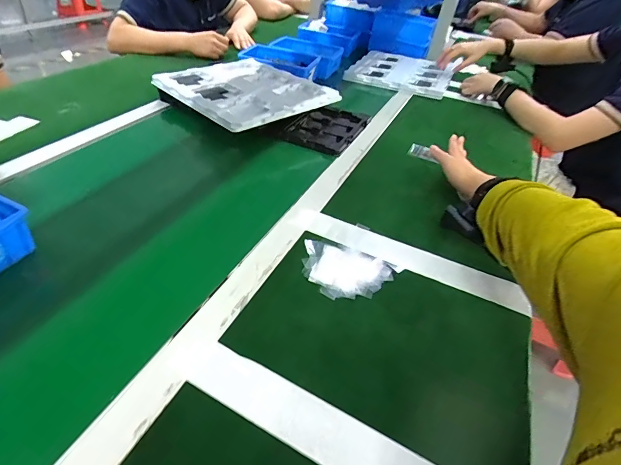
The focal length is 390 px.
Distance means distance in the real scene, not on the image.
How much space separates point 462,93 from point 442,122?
141 millimetres

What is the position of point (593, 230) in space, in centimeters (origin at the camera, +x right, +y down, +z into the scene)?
(22.9, -0.2, 34.0)

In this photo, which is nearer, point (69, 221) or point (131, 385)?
point (131, 385)

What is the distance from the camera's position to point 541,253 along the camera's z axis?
0.38 metres

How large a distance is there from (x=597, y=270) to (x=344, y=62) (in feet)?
3.52

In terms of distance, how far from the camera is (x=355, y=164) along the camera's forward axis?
737 mm

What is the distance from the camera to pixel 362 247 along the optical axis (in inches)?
21.94

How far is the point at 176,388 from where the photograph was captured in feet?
1.15

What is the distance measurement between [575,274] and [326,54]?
1004 millimetres

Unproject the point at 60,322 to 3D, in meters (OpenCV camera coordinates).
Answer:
(-0.374, 0.135, 0.545)

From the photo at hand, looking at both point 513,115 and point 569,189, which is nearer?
point 513,115

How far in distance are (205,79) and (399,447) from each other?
0.81m

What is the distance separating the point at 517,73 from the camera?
3.925 ft

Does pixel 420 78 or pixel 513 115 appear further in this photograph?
pixel 420 78

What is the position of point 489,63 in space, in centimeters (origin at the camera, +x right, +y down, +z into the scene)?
(51.8, -49.4, 118.7)

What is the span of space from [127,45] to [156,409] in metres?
1.09

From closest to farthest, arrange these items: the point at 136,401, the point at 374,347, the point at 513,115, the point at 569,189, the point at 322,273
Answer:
the point at 136,401 → the point at 374,347 → the point at 322,273 → the point at 513,115 → the point at 569,189

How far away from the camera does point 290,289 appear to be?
18.22 inches

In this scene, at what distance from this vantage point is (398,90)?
43.33 inches

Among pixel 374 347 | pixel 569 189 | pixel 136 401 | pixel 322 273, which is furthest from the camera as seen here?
pixel 569 189

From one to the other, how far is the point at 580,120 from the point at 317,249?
0.72m

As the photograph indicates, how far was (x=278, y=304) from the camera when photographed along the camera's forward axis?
17.46 inches

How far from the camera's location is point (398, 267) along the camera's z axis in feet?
1.74
